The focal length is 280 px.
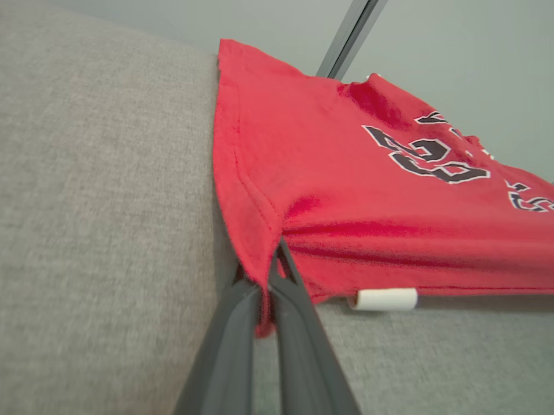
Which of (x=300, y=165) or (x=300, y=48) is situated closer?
(x=300, y=165)

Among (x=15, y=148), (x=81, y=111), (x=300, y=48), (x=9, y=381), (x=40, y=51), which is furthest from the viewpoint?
(x=300, y=48)

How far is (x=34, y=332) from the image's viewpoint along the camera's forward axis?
0.252 ft

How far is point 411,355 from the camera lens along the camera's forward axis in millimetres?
123

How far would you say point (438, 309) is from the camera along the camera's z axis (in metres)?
0.15

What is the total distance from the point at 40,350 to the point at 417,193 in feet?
0.69

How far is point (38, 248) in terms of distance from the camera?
3.62 inches

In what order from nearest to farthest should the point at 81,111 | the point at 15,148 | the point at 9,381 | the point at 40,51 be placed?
the point at 9,381 → the point at 15,148 → the point at 81,111 → the point at 40,51

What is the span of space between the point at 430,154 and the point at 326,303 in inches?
8.23

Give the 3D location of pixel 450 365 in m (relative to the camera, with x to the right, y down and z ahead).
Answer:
(0.082, 0.075, 0.129)

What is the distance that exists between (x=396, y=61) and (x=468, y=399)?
2.275 ft

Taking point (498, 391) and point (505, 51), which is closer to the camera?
point (498, 391)

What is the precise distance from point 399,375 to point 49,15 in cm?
33.3

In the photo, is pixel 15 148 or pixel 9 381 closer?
pixel 9 381

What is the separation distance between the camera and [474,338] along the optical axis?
0.476 ft

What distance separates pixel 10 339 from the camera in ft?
0.24

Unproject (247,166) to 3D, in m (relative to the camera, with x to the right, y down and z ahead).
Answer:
(-0.016, -0.022, 0.155)

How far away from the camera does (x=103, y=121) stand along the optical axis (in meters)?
0.15

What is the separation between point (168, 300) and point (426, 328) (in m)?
0.12

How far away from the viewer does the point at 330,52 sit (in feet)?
2.00

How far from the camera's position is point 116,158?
0.13 m

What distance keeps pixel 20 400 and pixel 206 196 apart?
0.10 metres

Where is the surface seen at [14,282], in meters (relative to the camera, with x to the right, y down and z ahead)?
(-0.083, 0.024, 0.083)
